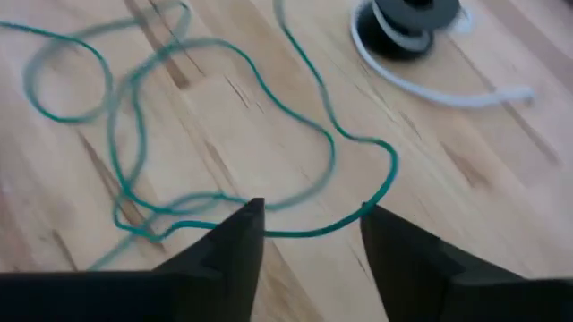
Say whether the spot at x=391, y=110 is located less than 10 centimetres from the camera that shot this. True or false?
False.
